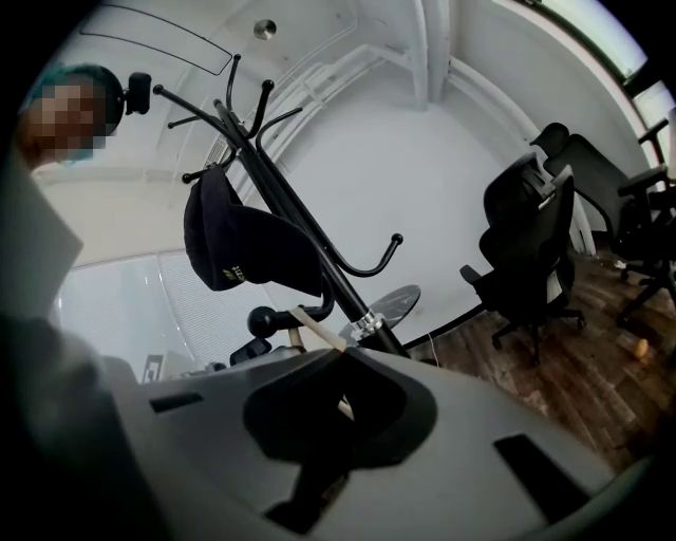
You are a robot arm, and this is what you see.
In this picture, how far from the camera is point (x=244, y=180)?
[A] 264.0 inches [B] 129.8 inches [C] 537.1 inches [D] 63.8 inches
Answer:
[D] 63.8 inches
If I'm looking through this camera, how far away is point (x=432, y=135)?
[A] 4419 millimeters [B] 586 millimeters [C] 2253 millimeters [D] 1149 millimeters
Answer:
[D] 1149 millimeters
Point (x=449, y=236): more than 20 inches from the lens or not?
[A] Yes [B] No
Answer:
[A] Yes
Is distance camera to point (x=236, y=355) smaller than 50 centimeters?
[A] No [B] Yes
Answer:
[A] No
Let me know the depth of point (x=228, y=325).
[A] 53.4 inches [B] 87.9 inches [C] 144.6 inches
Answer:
[A] 53.4 inches
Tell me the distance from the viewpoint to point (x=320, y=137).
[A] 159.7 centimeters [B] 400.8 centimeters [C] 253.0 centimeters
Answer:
[A] 159.7 centimeters
